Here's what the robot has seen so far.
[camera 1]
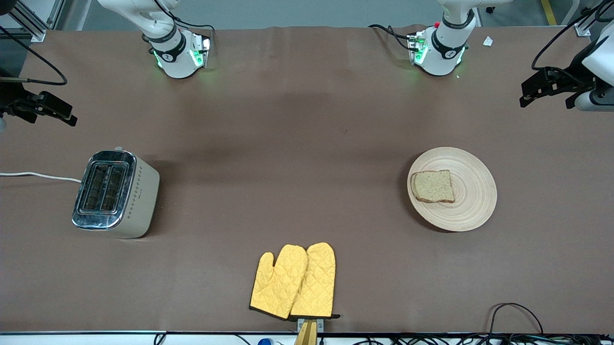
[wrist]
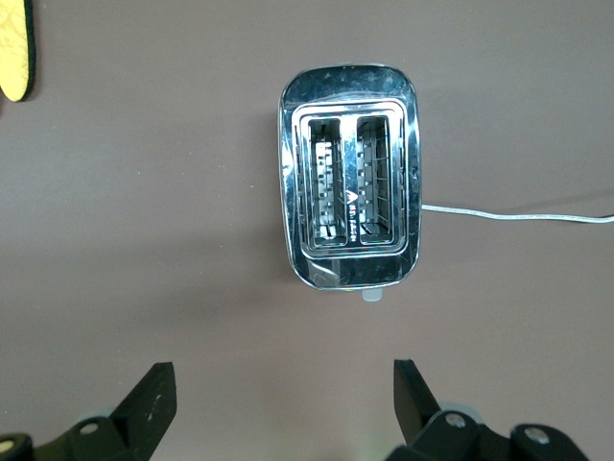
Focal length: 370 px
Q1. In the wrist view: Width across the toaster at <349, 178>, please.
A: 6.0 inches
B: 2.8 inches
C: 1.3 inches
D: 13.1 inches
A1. A

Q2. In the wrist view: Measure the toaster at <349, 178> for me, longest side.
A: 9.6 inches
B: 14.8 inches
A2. A

